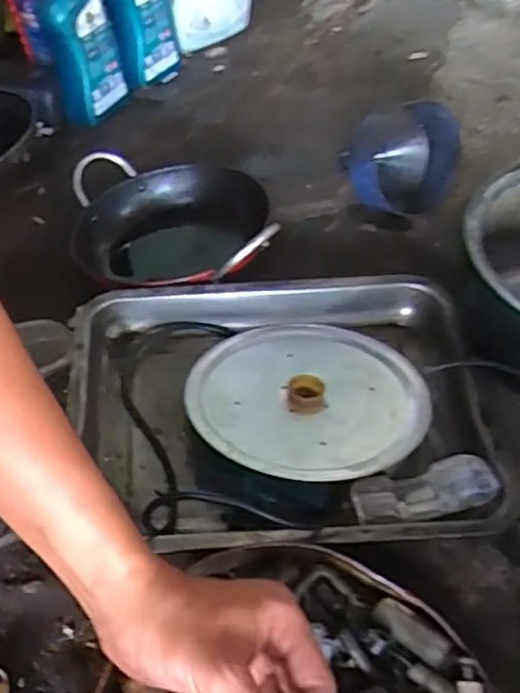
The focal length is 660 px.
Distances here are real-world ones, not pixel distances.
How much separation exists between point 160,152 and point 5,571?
625 mm

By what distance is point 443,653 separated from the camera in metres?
0.423

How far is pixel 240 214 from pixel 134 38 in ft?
1.288

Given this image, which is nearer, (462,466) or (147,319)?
(462,466)

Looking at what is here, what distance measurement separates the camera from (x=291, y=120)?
0.913 m

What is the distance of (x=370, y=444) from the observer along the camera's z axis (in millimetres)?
526

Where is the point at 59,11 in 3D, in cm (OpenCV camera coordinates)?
(-27.1, -45.1, 87.9)

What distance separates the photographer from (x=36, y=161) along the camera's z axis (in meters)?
1.017

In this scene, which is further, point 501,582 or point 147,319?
point 147,319

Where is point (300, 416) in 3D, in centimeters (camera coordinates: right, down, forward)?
(3.3, 6.0, 56.1)

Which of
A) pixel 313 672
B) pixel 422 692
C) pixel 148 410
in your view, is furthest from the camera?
pixel 148 410

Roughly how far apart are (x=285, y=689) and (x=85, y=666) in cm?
18.5

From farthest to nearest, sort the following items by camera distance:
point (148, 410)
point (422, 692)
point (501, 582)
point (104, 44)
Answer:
1. point (104, 44)
2. point (148, 410)
3. point (501, 582)
4. point (422, 692)

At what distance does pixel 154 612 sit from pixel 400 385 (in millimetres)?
313

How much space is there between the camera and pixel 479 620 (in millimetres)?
501

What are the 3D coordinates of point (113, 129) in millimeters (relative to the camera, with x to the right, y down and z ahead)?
(-224, -330, 995)

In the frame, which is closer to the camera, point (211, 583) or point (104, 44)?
point (211, 583)

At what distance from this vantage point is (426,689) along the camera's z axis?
0.425 metres

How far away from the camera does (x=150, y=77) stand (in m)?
1.055

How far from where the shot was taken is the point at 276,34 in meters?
1.125

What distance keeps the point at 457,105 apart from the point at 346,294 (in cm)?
39.1

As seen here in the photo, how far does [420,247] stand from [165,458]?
1.245 feet

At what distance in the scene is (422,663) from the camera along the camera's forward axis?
43.1 cm
